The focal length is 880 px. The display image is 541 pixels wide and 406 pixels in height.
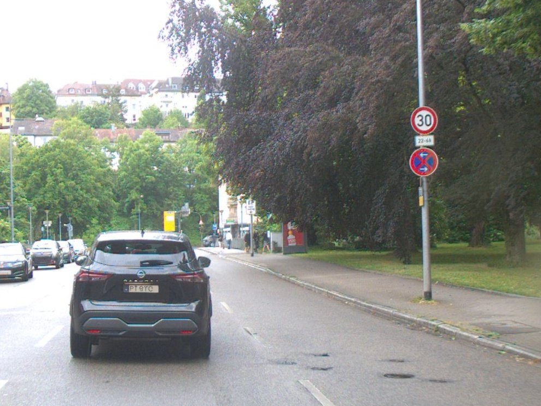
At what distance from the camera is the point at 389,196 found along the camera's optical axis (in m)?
35.6

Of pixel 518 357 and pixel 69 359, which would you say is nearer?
pixel 69 359

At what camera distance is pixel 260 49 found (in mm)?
45166

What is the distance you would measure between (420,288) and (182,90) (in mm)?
25240

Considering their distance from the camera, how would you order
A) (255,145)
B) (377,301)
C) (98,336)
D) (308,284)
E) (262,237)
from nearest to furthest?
(98,336), (377,301), (308,284), (255,145), (262,237)

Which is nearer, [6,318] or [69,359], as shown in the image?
[69,359]

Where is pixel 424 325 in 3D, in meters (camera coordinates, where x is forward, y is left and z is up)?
(16.49, -2.81, -2.14)

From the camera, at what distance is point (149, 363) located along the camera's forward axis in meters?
10.7

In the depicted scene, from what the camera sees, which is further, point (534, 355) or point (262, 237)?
point (262, 237)

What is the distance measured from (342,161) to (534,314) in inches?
941

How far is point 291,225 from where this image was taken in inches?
2190

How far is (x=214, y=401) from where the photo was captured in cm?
838

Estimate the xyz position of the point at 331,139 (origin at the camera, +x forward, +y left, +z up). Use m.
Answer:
(33.16, -2.24, 2.25)

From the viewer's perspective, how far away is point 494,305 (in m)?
17.9

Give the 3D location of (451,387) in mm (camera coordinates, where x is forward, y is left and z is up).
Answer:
(9257, -1847, -1806)

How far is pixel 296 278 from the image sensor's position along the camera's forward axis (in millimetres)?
31600

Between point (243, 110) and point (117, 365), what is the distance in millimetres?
34937

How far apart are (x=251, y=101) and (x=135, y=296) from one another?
121ft

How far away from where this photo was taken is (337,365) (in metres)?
10.9

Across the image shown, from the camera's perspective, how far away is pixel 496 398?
342 inches

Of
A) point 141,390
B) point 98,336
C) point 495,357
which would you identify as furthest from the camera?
point 495,357

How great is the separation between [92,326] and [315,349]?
3.56 m

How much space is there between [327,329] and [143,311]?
558 cm
